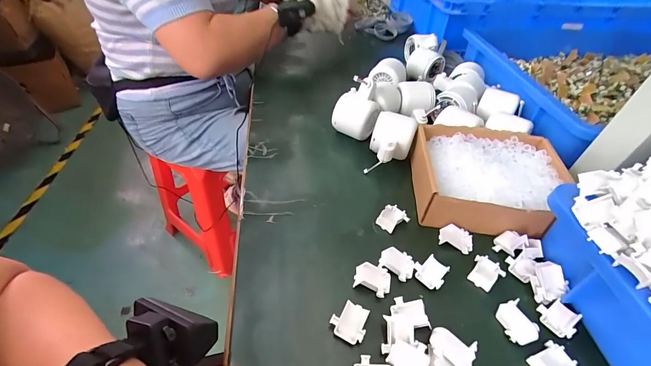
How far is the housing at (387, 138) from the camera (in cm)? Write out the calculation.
Edge pixels: (387, 111), (367, 173)
Physical size ≈ 8.7 cm
Apparent size = √((387 − 367)² + (173 − 111)²) = 65 px
Focal length ≈ 310 px
Depth = focal length × physical size / apparent size = 310 × 8.7 / 65 = 41.5 cm
